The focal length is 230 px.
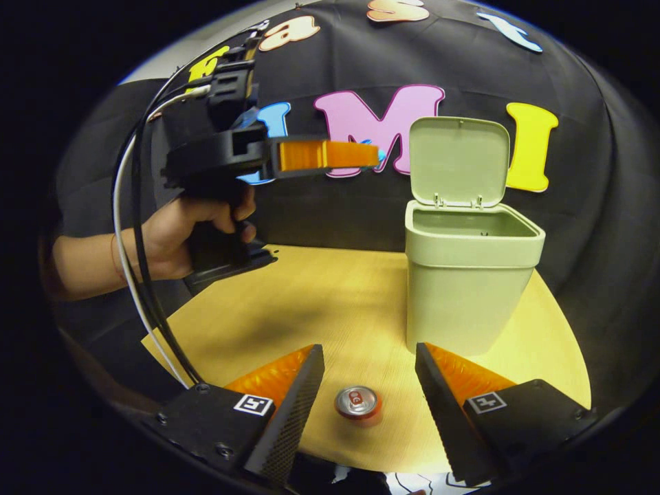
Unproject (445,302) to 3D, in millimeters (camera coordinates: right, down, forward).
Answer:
(158, 87, 266)

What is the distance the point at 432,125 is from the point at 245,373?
2.086 ft

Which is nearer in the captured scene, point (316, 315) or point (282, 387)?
point (282, 387)

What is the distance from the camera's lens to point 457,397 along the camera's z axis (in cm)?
6.4

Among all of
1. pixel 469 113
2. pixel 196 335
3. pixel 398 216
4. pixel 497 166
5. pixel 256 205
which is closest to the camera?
pixel 497 166

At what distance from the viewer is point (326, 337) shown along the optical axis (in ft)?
1.407

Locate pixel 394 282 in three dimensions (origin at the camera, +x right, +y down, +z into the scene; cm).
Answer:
(17.6, 10.8, 57.8)

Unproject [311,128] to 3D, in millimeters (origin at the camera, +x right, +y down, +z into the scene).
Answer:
(-71, -391, 557)

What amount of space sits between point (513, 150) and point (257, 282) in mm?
879

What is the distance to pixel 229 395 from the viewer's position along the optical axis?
0.222ft

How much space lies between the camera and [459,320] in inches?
10.68

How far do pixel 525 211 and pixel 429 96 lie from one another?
0.456 metres

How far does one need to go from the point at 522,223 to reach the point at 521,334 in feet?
0.920

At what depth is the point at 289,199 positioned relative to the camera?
751mm

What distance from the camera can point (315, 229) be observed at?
2.645ft

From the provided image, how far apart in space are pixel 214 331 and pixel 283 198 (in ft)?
1.755

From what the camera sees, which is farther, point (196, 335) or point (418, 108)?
point (196, 335)

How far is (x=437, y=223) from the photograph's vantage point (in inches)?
16.08

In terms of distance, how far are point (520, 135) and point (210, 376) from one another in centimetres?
97.3

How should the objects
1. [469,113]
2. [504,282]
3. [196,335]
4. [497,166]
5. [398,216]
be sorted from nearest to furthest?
1. [504,282]
2. [497,166]
3. [469,113]
4. [196,335]
5. [398,216]

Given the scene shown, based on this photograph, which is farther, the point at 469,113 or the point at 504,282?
the point at 469,113

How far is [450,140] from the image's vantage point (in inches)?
12.03

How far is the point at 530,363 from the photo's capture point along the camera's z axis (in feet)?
0.721
